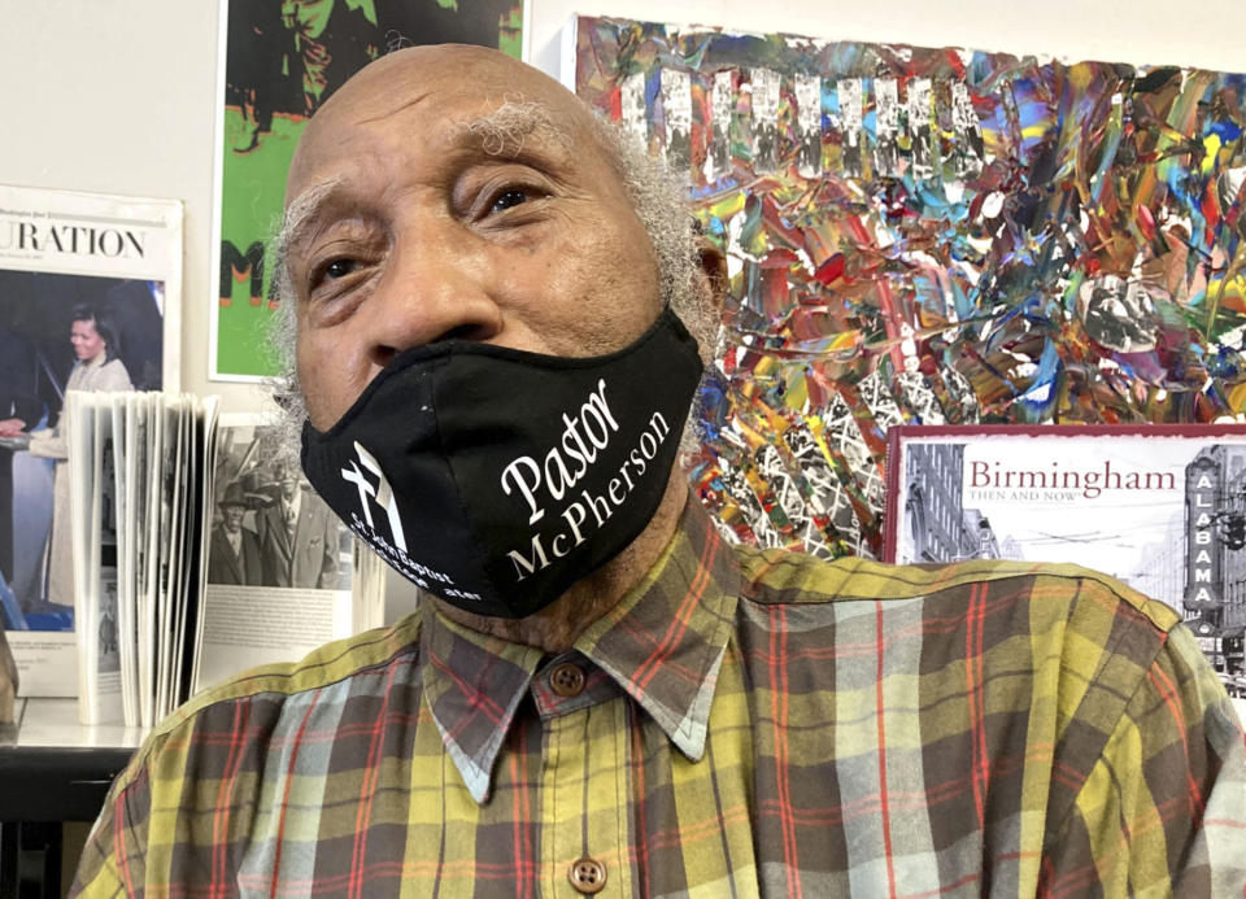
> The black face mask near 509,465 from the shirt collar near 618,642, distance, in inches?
about 4.6 in
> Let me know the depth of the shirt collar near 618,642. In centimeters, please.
about 74.5 cm
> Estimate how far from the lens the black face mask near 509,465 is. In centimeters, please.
about 67.0 cm
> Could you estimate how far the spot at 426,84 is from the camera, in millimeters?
about 773 mm
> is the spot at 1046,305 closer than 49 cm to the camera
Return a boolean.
false
